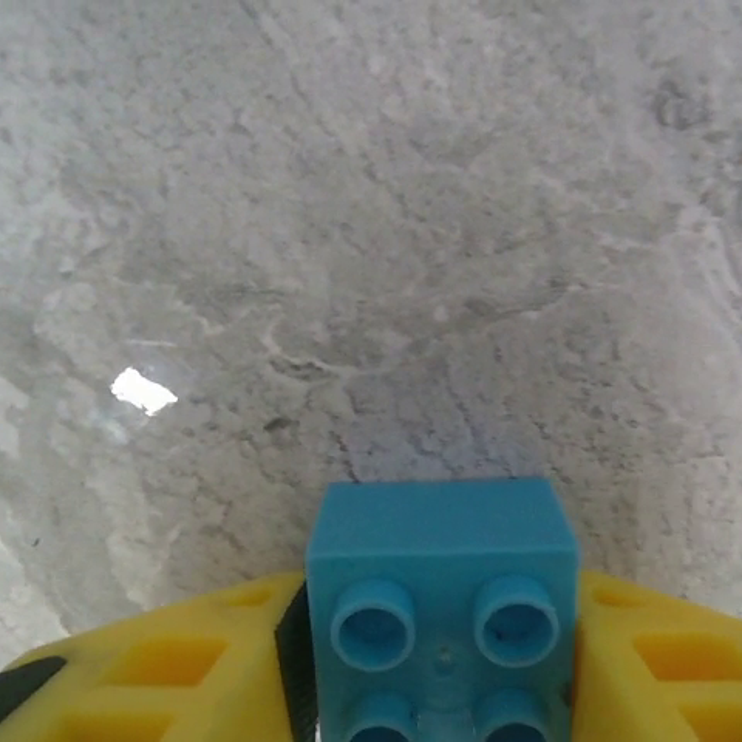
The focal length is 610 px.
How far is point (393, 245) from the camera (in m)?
0.079
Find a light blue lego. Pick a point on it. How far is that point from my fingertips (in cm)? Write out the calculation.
Where the fingertips would meet: pixel (430, 600), depth ≈ 9.3 cm
Light blue lego: pixel (442, 583), depth ≈ 7.1 cm
Forward = object depth − fingertip depth = 7.1 − 9.3 = -2.2 cm
Right of the fingertips ≈ 0.1 cm
Down from the fingertips ≈ -1.0 cm
Distance = √(forward² + right² + down²) = √((-2.2)² + 0.1² + (-1.0)²) = 2.4 cm
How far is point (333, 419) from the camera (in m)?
0.085
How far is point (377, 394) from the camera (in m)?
0.084
